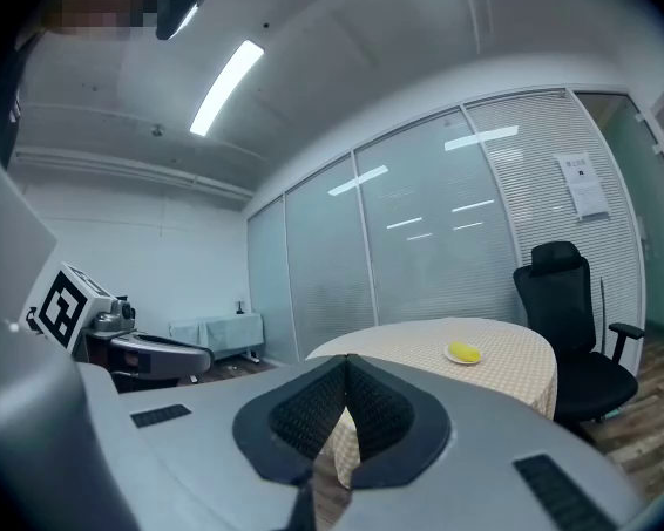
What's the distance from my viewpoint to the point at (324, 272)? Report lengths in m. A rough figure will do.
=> 1.8 m
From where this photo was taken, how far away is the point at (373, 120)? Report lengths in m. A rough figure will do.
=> 1.5 m
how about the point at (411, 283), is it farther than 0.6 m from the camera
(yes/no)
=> yes
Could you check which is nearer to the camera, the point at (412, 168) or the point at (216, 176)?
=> the point at (412, 168)
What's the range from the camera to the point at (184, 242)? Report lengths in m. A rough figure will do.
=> 2.3 m
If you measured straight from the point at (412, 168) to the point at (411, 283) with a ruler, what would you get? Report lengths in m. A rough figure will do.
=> 0.9 m
